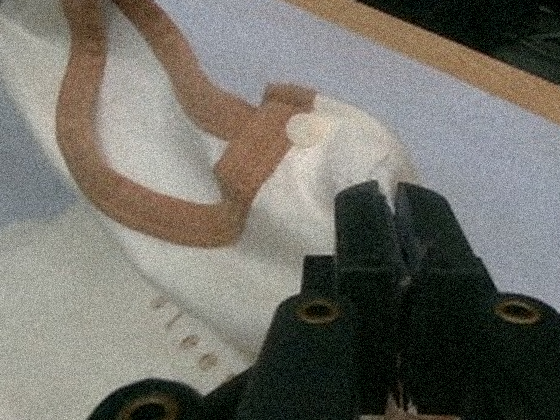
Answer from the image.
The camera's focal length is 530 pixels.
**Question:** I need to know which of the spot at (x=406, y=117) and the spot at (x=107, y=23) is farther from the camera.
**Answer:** The spot at (x=406, y=117).

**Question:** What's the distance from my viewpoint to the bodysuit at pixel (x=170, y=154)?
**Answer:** 15.4 cm.

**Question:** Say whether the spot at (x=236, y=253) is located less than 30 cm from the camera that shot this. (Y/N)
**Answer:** Y.

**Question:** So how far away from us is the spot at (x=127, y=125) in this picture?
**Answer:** 16.6 cm.

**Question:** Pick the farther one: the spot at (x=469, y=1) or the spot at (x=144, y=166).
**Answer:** The spot at (x=469, y=1).

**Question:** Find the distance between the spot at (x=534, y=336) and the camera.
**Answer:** 6.1 cm.

